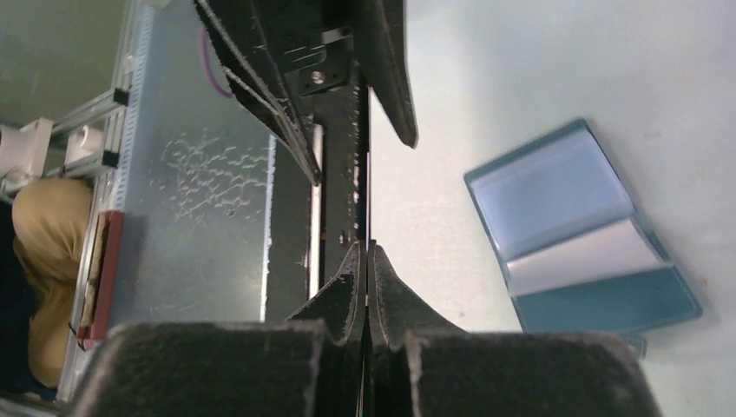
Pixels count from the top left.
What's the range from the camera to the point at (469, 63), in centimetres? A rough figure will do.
36 centimetres
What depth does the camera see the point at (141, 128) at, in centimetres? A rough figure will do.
64 centimetres
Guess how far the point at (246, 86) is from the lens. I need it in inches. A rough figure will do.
8 inches
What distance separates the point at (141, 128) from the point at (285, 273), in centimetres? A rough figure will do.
44 centimetres
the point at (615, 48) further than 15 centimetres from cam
yes
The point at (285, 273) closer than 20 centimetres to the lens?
no
